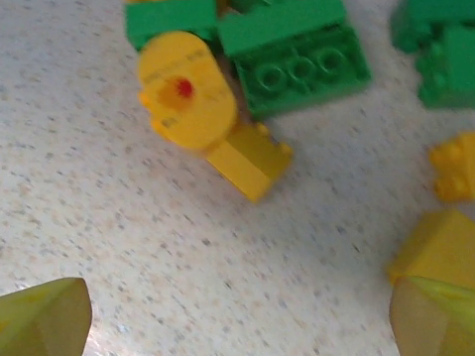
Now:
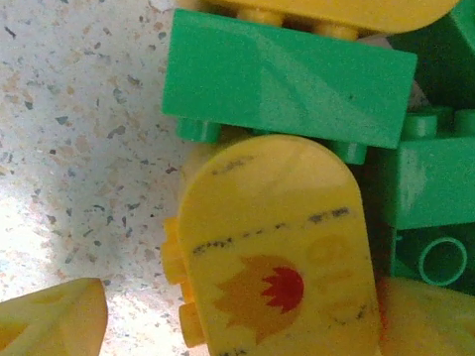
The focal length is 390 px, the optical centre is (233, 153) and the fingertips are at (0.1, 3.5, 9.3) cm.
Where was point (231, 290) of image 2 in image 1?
[163, 93]
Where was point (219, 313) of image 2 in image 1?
[159, 104]
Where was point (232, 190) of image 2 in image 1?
[154, 54]
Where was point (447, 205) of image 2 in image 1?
[246, 39]
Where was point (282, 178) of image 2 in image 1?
[171, 45]
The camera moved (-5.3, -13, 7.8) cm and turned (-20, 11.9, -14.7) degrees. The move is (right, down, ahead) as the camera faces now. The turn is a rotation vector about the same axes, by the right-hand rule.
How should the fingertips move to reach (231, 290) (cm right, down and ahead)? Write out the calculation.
Match in image 1: (163, 93)
Lens distortion: small
Corrected for the turn = (163, 93) rotated by (20, -11.9, 14.7) degrees = (100, -101)
Disparity in y = -101 - 290 = -391 px
Pixels from centre = -101 - 153 = -254 px
Depth = (focal length · move down - pixels from centre · move ahead) / disparity = (390 · (-13) - (-254) · 7.8) / (-391) = (-5070 - (-1981.2)) / (-391) = -3088.8 / (-391) = 7.9 cm
Right of the camera = (x - centre x) · depth / focal length = (231 - 233) · 7.9 / 390 = 0.0 cm
Down from the camera = (y - centre y) · depth / focal length = (290 - 153) · 7.9 / 390 = 2.8 cm
Offset = (right, down, depth) - fingertips = (0.0, 2.8, 7.9) - (0.1, 3.5, 9.3) = (-0.1, -0.7, -1.4) cm
Is that point where the fingertips would close? maybe
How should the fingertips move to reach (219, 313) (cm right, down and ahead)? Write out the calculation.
Match in image 1: (159, 104)
Lens distortion: small
Corrected for the turn = (159, 104) rotated by (20, -11.9, 14.7) degrees = (93, -88)
Disparity in y = -88 - 313 = -401 px
Pixels from centre = -88 - 153 = -241 px
Depth = (focal length · move down - pixels from centre · move ahead) / disparity = (390 · (-13) - (-241) · 7.8) / (-401) = (-5070 - (-1879.8)) / (-401) = -3190.2 / (-401) = 8.0 cm
Right of the camera = (x - centre x) · depth / focal length = (219 - 233) · 8.0 / 390 = -0.3 cm
Down from the camera = (y - centre y) · depth / focal length = (313 - 153) · 8.0 / 390 = 3.3 cm
Offset = (right, down, depth) - fingertips = (-0.3, 3.3, 8.0) - (0.1, 3.5, 9.3) = (-0.4, -0.2, -1.3) cm
Is that point where the fingertips would close? yes
